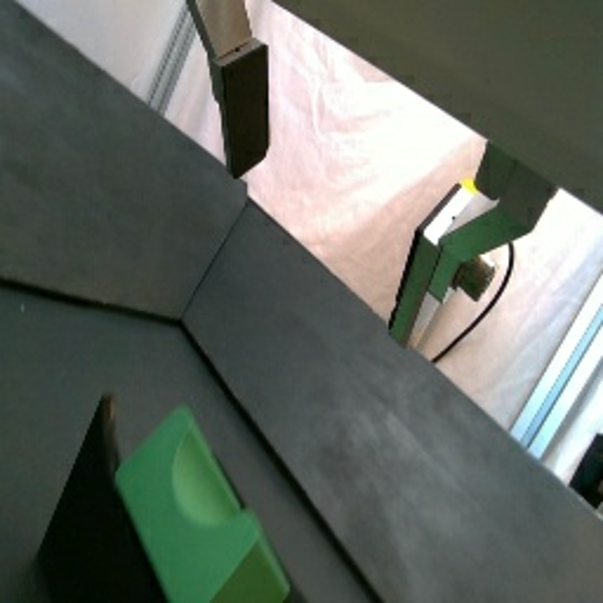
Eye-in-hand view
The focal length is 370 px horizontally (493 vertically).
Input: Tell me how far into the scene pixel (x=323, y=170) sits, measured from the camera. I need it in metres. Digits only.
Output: 0.669
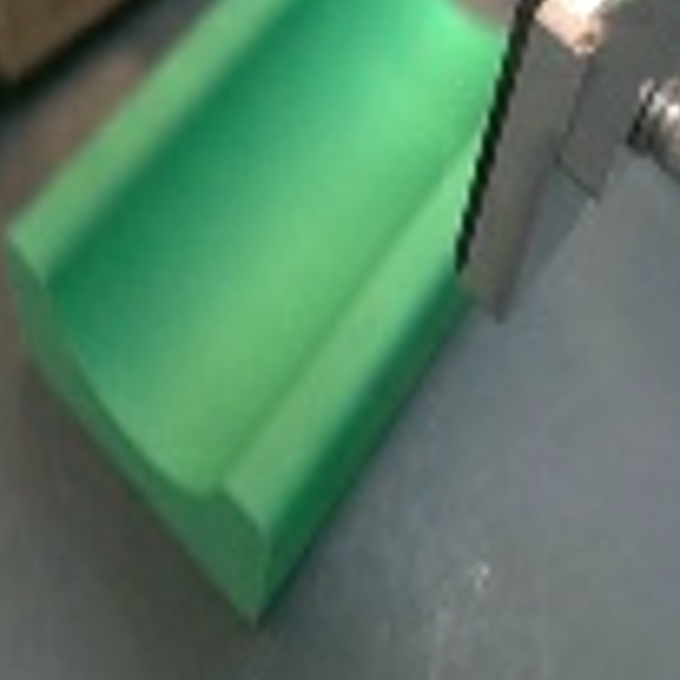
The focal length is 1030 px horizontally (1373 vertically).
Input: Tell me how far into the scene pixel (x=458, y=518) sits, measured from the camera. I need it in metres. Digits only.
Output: 0.197
